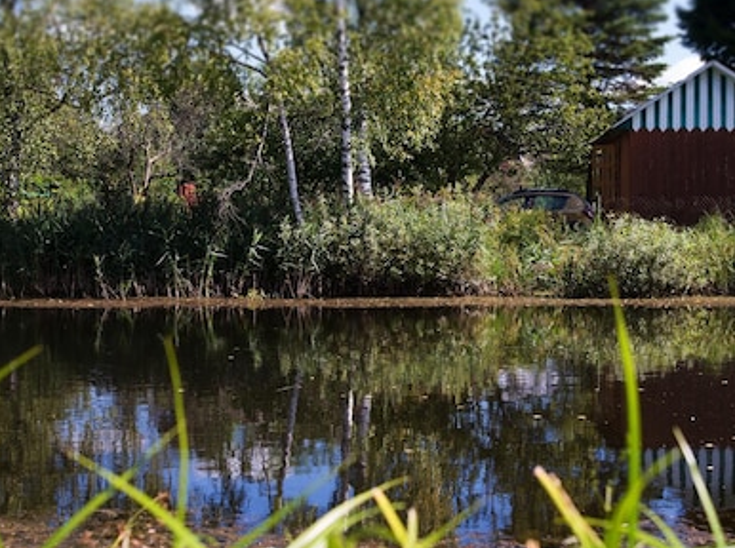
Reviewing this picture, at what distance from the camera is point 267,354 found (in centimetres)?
894

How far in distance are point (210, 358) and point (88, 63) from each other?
5.01 m

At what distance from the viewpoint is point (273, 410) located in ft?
21.0

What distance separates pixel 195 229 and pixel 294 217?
3.96 ft

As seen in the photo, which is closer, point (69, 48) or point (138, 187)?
point (69, 48)

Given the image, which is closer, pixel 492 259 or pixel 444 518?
pixel 444 518

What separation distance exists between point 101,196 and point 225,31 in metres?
12.6

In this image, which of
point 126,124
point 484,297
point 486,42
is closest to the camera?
point 486,42

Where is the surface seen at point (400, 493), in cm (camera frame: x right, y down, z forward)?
(12, 81, 434)

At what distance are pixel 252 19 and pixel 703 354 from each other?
5193 mm

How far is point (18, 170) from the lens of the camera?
15.3 m

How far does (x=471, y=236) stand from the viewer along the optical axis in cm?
1356

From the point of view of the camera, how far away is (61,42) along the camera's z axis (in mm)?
2817

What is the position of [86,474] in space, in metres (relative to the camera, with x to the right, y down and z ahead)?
(-1.12, 0.81, 4.84)

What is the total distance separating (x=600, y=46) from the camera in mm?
3751

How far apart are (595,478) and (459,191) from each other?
32.9ft

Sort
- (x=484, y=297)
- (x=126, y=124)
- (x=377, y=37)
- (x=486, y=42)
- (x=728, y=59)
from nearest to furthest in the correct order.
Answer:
1. (x=728, y=59)
2. (x=377, y=37)
3. (x=486, y=42)
4. (x=484, y=297)
5. (x=126, y=124)

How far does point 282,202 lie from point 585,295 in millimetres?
3840

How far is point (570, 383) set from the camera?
24.0ft

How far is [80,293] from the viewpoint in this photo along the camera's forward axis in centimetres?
1428

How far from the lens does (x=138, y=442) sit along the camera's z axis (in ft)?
18.0

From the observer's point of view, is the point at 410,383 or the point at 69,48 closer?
the point at 69,48

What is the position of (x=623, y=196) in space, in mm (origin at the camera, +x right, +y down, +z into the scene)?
(2618, -788, 11828)
